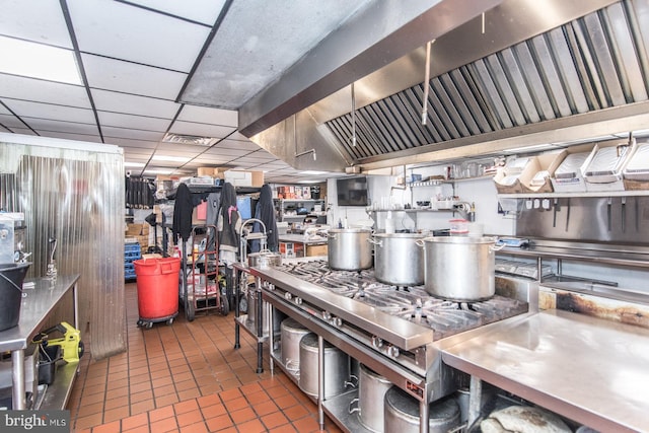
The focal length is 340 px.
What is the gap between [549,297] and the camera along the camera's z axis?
190cm

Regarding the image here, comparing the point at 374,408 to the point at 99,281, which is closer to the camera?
the point at 374,408

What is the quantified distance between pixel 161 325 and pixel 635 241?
5477mm

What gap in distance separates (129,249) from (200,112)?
495 cm

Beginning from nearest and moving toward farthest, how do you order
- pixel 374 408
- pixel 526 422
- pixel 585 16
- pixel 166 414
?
pixel 526 422, pixel 585 16, pixel 374 408, pixel 166 414

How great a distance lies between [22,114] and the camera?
3.50 meters

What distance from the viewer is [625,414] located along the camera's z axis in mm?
869

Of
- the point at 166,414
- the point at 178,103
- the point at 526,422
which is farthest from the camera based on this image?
the point at 178,103

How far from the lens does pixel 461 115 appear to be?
211cm

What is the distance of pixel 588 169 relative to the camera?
2.69m

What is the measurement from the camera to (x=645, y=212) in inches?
137

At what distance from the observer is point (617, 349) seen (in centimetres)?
130

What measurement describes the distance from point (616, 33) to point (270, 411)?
2.85 metres

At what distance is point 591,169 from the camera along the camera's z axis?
8.75 ft

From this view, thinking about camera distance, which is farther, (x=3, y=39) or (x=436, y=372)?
(x=3, y=39)

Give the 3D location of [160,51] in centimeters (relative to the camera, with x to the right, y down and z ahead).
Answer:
(-106, -107, 219)

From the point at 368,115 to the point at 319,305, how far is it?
59.7 inches

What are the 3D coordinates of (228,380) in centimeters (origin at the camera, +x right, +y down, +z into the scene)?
(-80, 137, 284)

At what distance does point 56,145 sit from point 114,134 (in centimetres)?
139

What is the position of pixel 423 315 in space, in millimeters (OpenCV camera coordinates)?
(448, 451, 1542)

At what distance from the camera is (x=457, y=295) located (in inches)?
63.1

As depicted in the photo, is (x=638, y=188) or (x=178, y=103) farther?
(x=178, y=103)

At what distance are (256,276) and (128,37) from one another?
74.9 inches
